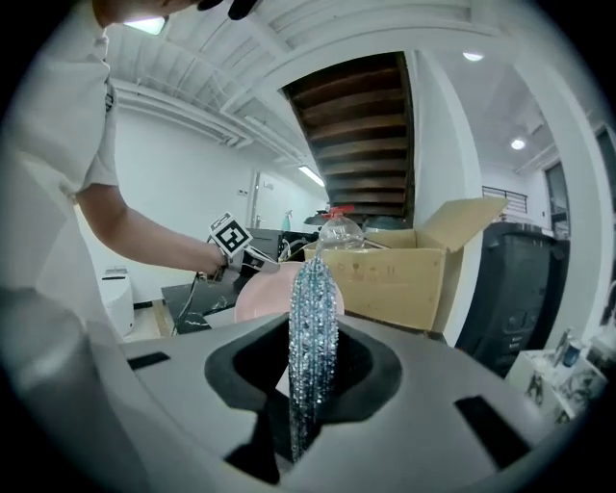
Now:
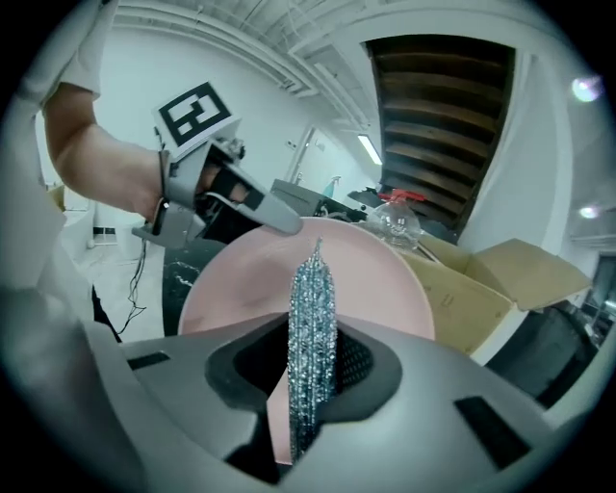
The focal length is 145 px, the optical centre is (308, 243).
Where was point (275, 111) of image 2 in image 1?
[221, 166]
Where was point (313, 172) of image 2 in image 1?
[269, 211]
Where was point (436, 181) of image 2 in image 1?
[374, 184]
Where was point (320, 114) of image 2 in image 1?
[261, 158]
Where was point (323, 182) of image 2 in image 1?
[280, 217]
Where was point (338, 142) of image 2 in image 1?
[283, 178]
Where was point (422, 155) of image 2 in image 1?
[355, 167]
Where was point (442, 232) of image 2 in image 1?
[390, 223]
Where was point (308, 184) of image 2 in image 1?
[268, 223]
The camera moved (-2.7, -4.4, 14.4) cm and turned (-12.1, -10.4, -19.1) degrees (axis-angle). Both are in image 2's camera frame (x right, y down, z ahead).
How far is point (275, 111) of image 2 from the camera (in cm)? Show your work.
Match in image 1: (221, 166)
Lens distortion: too large to triangulate
Estimated depth ≈ 169.6 cm
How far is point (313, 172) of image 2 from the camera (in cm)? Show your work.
Match in image 1: (269, 211)
Lens distortion: small
With the camera's turn undone = (269, 211) rotated by (12.1, 10.4, 19.1) degrees = (312, 171)
Disparity in x = 312 − 313 = -1 px, too small to triangulate
Estimated depth ≈ 272.8 cm
